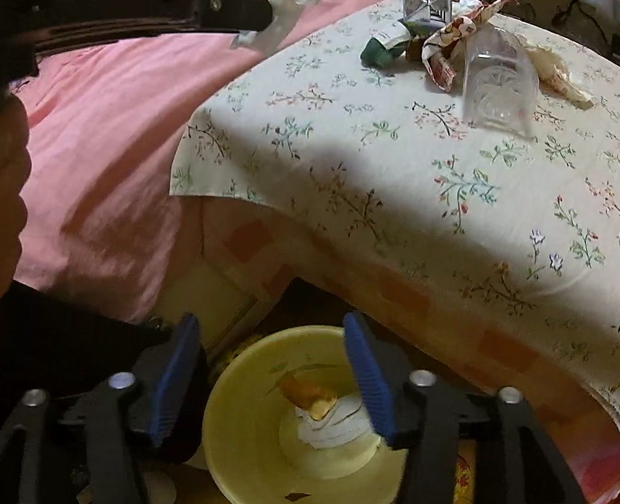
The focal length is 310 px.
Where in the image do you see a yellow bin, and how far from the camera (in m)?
(231, 456), 0.291 m

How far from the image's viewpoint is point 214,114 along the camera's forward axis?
0.26 metres

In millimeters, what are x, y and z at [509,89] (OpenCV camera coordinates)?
(146, -112, 168)

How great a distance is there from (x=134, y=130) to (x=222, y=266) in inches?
8.22

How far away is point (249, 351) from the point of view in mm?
309

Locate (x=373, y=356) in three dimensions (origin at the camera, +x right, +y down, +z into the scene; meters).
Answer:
(0.021, 0.033, 0.094)

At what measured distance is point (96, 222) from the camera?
0.24 m

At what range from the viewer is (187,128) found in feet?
0.89

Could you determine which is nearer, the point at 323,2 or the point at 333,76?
the point at 333,76

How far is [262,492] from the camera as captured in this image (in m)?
0.28

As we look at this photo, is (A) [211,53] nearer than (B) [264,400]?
Yes

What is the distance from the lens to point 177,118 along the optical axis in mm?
266

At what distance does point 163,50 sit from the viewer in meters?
0.29

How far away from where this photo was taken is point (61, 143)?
0.765 feet

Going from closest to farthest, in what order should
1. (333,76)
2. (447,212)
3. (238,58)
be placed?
1. (447,212)
2. (333,76)
3. (238,58)

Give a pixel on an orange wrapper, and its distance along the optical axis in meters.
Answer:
(308, 392), 0.473 meters

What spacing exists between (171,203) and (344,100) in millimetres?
191

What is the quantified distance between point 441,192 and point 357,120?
86 millimetres

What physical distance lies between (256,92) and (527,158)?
0.767 ft
